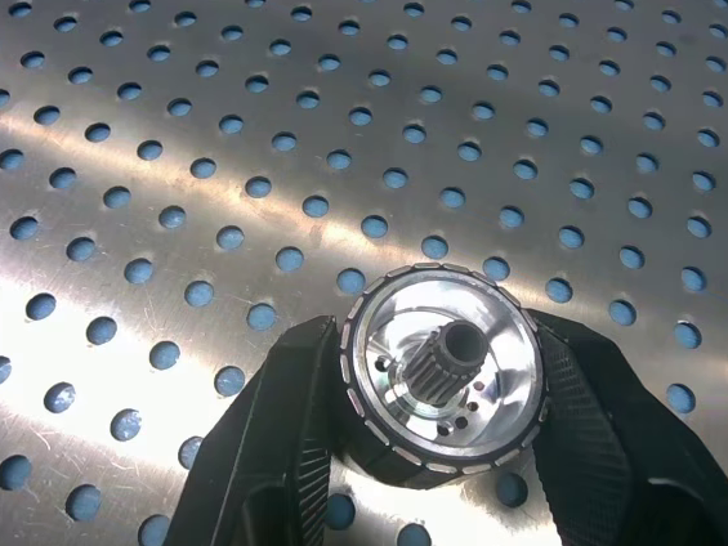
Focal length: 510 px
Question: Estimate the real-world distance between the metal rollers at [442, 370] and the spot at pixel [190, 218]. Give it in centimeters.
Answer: Approximately 8.3 centimeters.

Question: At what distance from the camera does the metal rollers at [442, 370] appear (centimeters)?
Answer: I'd estimate 8.2 centimeters.

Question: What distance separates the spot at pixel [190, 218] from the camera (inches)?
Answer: 5.2 inches or so.

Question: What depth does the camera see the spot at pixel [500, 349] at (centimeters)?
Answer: Around 9.0 centimeters.

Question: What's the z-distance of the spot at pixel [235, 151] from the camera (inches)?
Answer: 5.7 inches.

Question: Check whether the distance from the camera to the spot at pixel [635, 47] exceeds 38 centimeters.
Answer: No.

